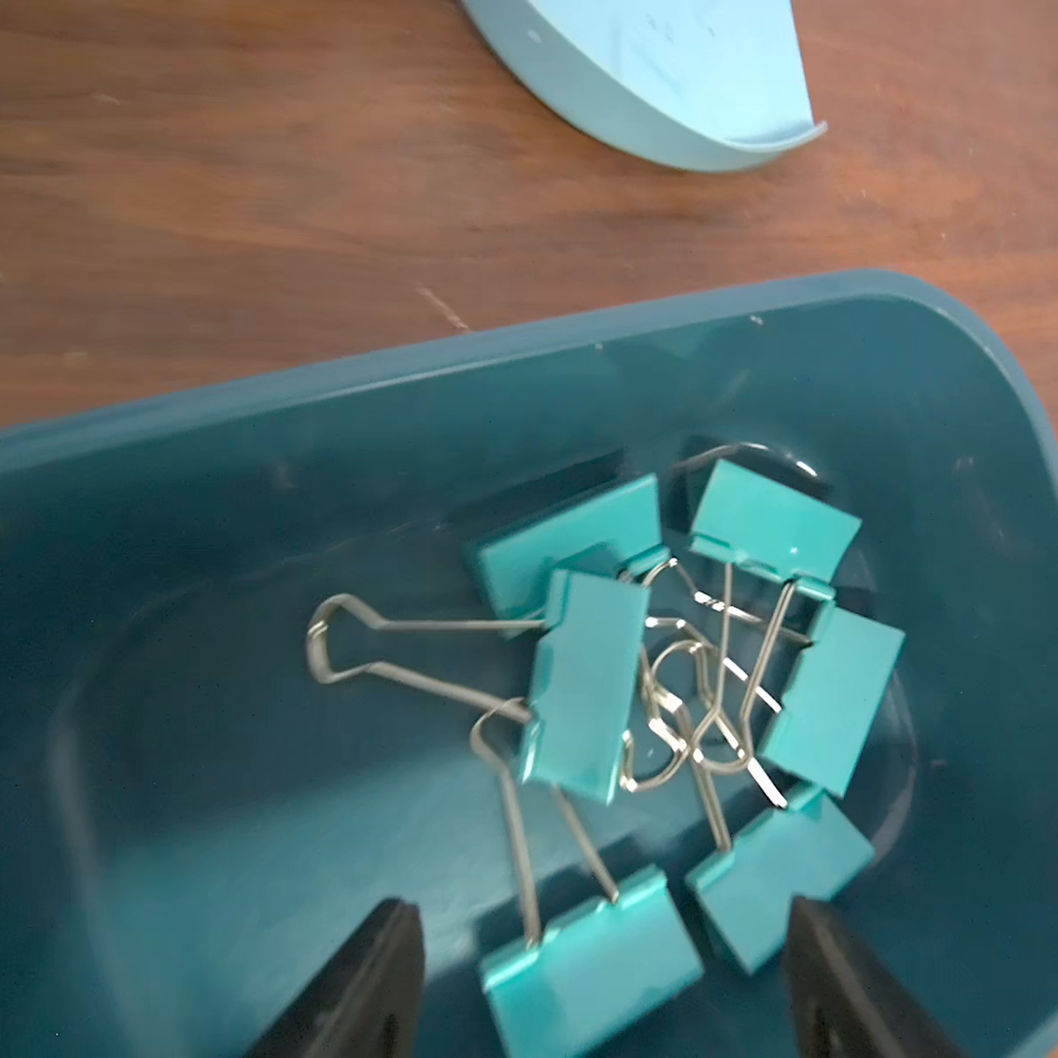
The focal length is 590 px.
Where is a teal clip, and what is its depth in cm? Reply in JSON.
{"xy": [598, 611], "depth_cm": 15.1}
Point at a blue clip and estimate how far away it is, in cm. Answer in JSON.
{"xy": [833, 692], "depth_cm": 18.0}
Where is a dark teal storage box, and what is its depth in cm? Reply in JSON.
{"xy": [80, 824], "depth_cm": 11.9}
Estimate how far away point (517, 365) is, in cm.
10.1
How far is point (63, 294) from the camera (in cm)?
13.6
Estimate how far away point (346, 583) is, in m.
0.146
